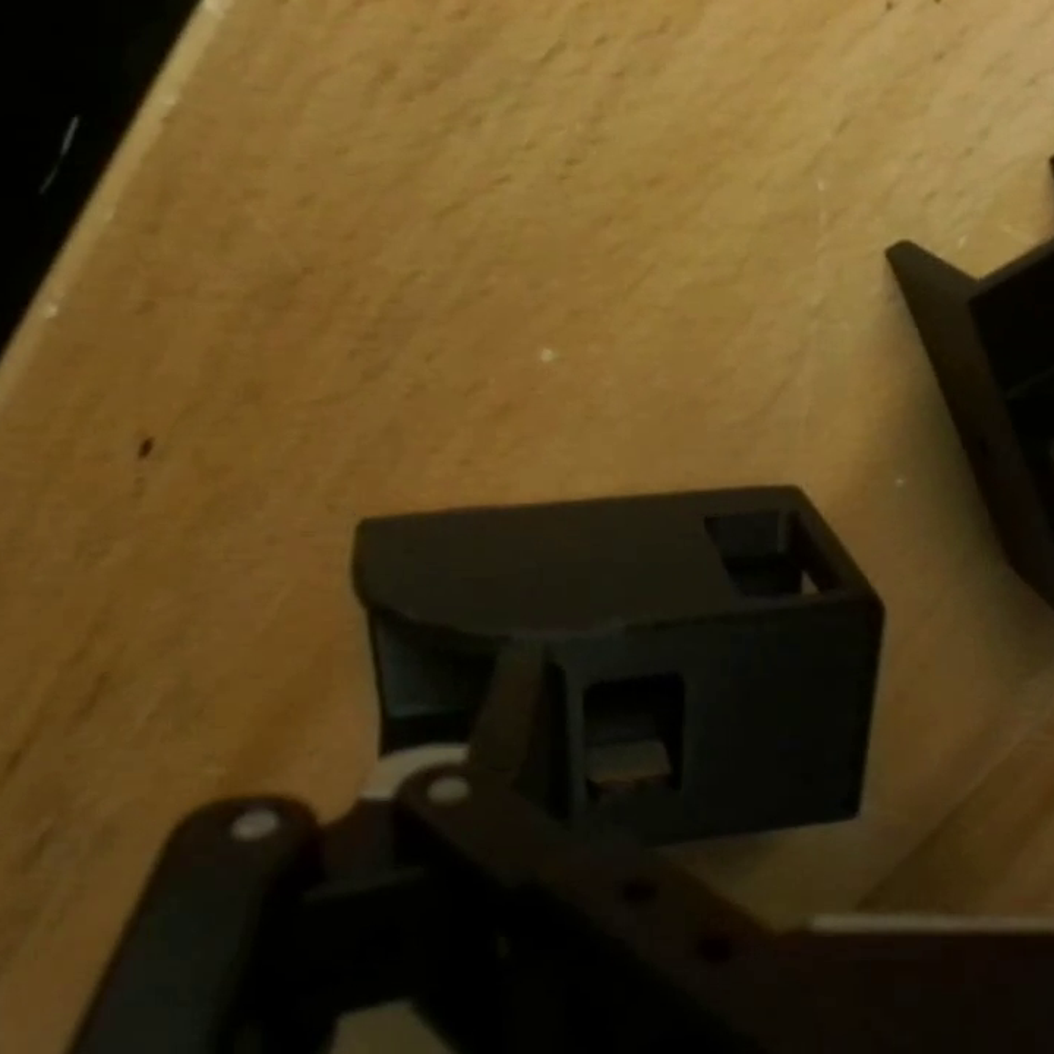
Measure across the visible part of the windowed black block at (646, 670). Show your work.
Physical span ≈ 8.2 cm
Opposite edges: (378, 691), (880, 652)
Apparent span = √((880 − 378)² + (691 − 652)²) = 504 px
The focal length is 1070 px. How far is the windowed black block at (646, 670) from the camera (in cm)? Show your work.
Depth = focal length × physical span / apparent span = 1070 × 8.2 / 504 = 17.4 cm
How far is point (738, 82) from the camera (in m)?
0.164
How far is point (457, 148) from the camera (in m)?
0.162
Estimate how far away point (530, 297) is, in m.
0.174
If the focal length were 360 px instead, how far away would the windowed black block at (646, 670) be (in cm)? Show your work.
Depth = focal length × physical span / apparent span = 360 × 8.2 / 504 = 5.9 cm
